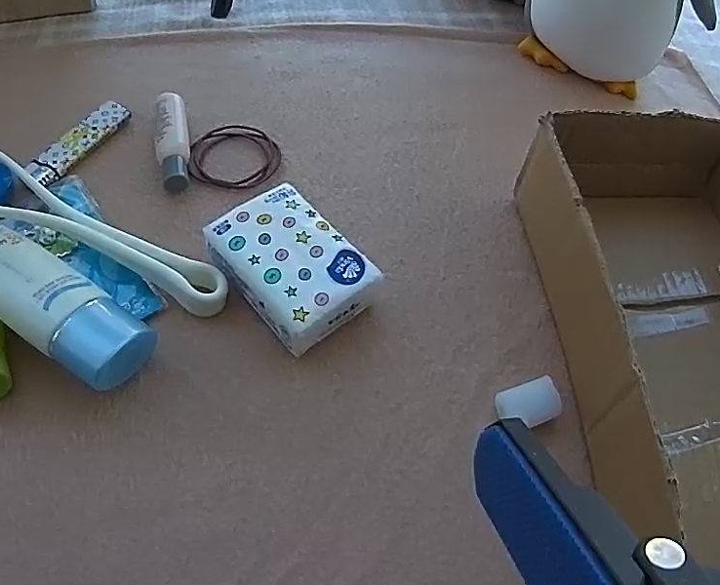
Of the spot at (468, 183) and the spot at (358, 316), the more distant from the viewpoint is the spot at (468, 183).
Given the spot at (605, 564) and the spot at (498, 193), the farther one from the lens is the spot at (498, 193).
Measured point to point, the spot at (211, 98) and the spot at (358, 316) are 18.6 centimetres apart.
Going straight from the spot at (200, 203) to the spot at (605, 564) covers 29.8 centimetres.
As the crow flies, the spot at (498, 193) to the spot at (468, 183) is 1.9 centimetres.
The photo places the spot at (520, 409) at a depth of 27.3 centimetres.
